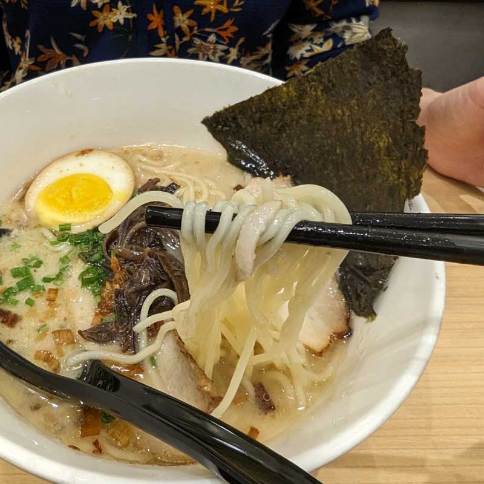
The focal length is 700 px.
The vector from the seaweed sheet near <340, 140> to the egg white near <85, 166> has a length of 13.0 cm.
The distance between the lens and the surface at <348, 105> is 29.4 cm.
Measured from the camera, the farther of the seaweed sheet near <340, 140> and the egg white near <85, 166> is the egg white.
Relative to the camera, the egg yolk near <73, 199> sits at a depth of 33.4 cm.
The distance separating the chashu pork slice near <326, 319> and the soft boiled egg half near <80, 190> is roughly 13.5 cm.
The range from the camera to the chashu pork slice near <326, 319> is 29.3 cm.
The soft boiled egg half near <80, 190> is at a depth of 33.7 cm.
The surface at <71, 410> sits 26.1 cm from the camera.
